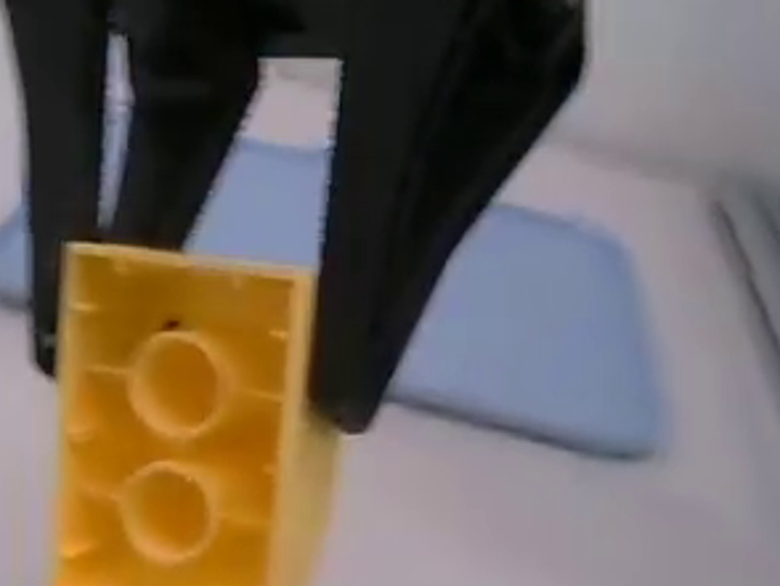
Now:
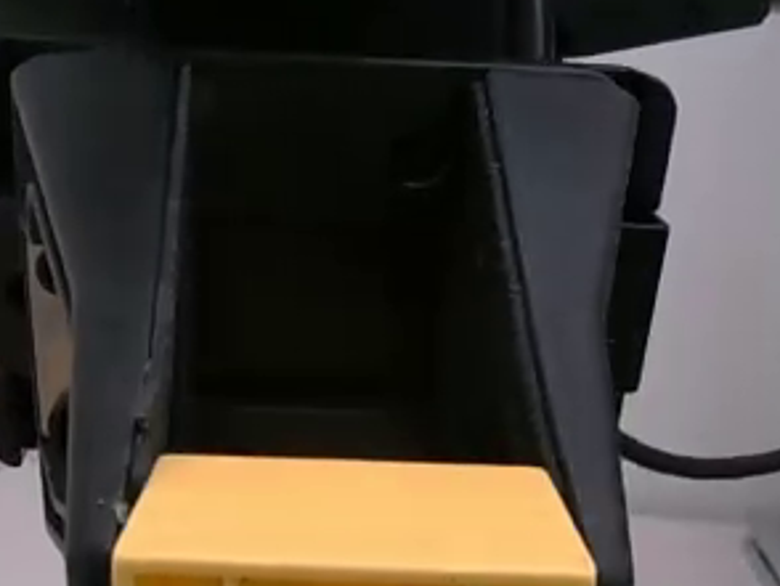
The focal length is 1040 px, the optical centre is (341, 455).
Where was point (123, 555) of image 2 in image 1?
moved
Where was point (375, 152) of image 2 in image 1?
moved
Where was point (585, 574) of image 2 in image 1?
moved
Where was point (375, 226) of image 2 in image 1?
moved
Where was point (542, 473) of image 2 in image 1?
moved
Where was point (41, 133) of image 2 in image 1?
moved
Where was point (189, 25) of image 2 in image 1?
out of view
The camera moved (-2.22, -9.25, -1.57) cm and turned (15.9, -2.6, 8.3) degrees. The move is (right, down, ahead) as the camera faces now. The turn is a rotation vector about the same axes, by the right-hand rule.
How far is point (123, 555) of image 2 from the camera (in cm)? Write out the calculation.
Match in image 1: it moved, so can't triangulate
Depth by eye ≈ 6.7 cm
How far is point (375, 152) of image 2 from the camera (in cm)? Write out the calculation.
Match in image 1: it moved, so can't triangulate
Depth by eye ≈ 13.5 cm
